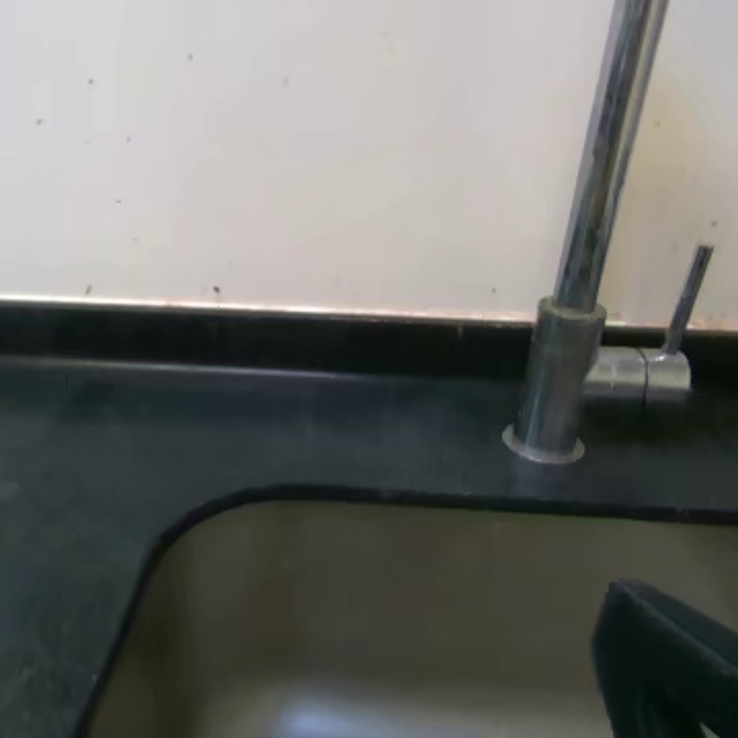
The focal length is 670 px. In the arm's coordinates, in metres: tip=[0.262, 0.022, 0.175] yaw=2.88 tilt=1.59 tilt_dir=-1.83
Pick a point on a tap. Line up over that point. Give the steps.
Tap: pixel (589, 267)
Spot straight below the gripper: below the image
Gap right in the image ~ 0.166 m
Gap up in the image ~ 0.287 m
Image right, in the arm's axes = (cos(yaw), sin(yaw)) = (cos(2.88), sin(2.88)) = (-0.966, 0.259)
Image up, in the arm's axes = (-sin(yaw), cos(yaw)) = (-0.259, -0.966)
Move = gap right * image right + gap up * image up = 0.166 * (-0.966, 0.259) + 0.287 * (-0.259, -0.966) = (-0.235, -0.234) m
Target = tip + move = (0.262, 0.022) + (-0.235, -0.234) = (0.027, -0.212) m
Distance to move = sqrt((-0.235)**2 + (-0.234)**2) = 0.332 m
Already lined up (within 0.02 m)? 0.332 >= 0.02, so no
